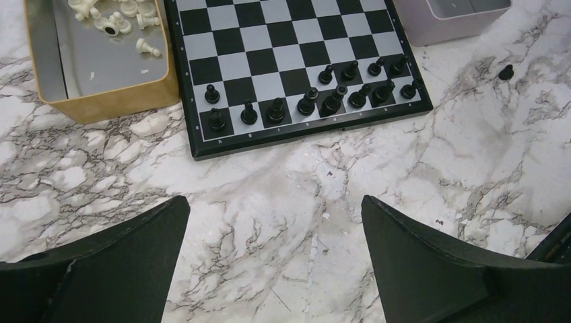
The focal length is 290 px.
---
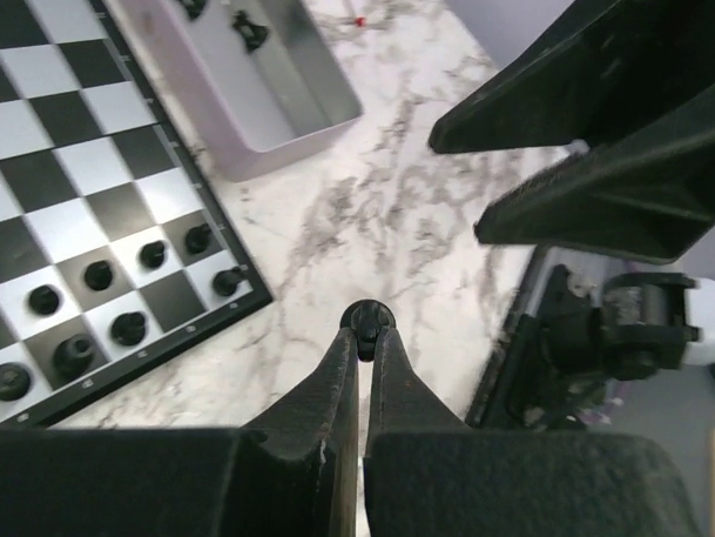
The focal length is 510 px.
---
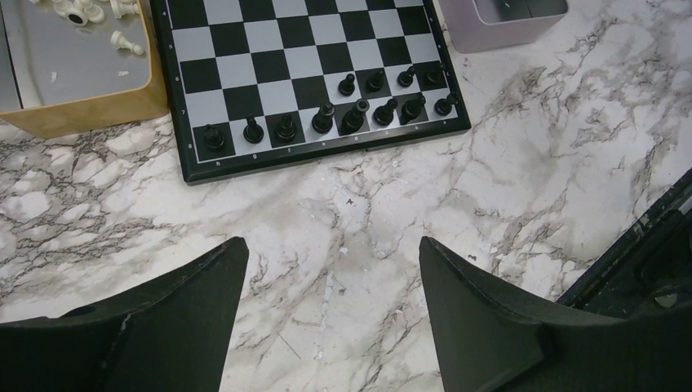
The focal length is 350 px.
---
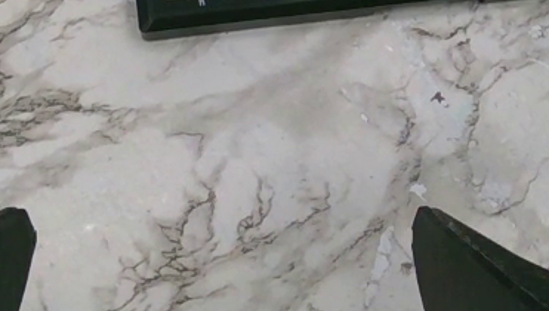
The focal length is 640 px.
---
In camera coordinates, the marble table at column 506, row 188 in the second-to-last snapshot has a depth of 15 inches.
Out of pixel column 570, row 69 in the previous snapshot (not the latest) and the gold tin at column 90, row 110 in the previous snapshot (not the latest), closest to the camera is the gold tin at column 90, row 110 in the previous snapshot (not the latest).
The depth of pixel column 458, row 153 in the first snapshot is 14 inches.
